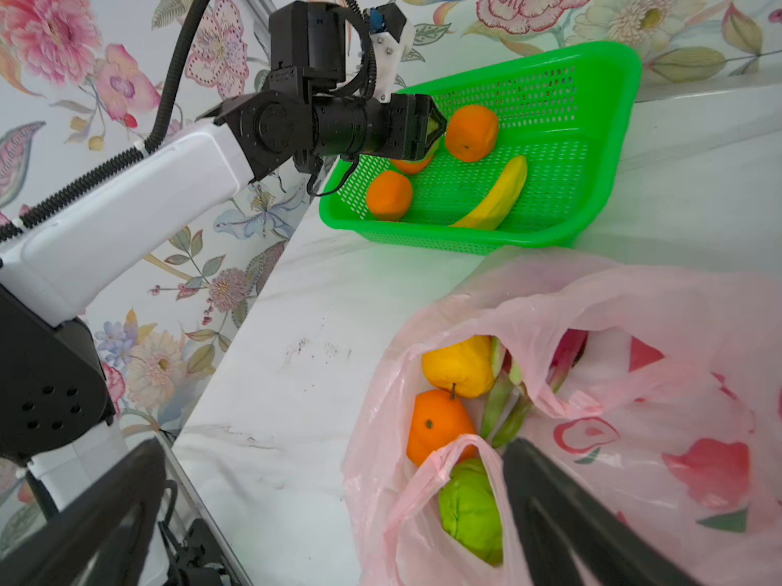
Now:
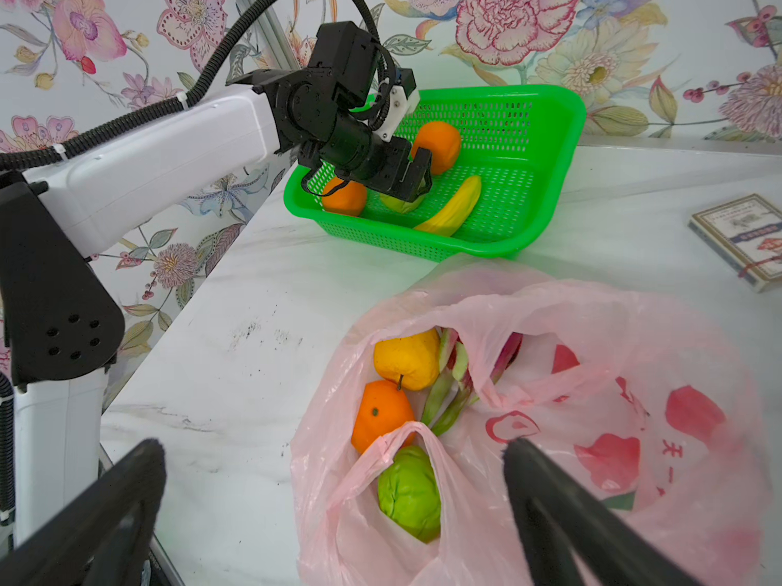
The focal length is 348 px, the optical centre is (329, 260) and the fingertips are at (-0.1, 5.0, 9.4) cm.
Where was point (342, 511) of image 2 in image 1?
[400, 532]
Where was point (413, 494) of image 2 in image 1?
[476, 513]
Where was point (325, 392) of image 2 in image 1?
[368, 412]
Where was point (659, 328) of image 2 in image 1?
[753, 313]
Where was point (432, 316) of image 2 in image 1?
[468, 326]
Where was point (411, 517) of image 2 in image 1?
[477, 537]
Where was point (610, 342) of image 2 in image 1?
[691, 333]
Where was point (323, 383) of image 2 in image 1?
[366, 403]
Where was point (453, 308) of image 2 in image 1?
[492, 314]
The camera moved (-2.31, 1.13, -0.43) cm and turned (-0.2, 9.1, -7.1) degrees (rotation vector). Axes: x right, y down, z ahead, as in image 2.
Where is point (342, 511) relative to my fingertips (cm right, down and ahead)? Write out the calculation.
Match in image 1: (400, 532)
Lens distortion: small, but non-square pixels can throw off triangulation
Estimated depth ≈ 29.0 cm
Right of the camera ≈ 1.1 cm
Down from the camera ≈ 19.7 cm
From the fingertips = (right, down, depth) - fingertips = (1.1, 19.7, 29.0) - (-0.1, 5.0, 9.4) = (1.2, 14.7, 19.6) cm
If I closed now, would that point be between the fingertips? no
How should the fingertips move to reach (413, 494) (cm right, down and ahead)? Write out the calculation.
Match in image 1: (476, 513)
Lens distortion: small, but non-square pixels can throw off triangulation
Estimated depth ≈ 29.7 cm
Right of the camera ≈ 7.2 cm
Down from the camera ≈ 18.8 cm
From the fingertips = (right, down, depth) - fingertips = (7.2, 18.8, 29.7) - (-0.1, 5.0, 9.4) = (7.3, 13.8, 20.3) cm
If I closed now, would that point be between the fingertips? no
